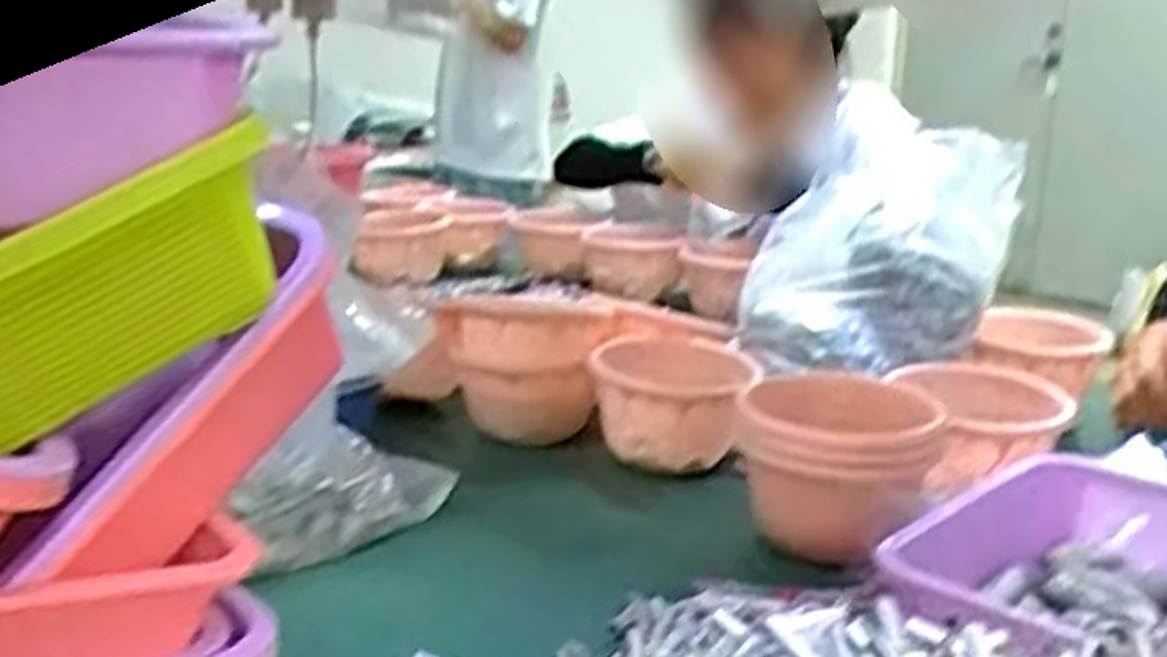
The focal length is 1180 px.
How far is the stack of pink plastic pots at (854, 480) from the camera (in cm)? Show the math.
Endpoints: (735, 445), (944, 445)
Real size: about 15.3 cm
Size in the image = 944 - 735 = 209 px
Distance from the camera = focal length * real size / size in the image = 1180 * 15.3 / 209 = 86.4 cm
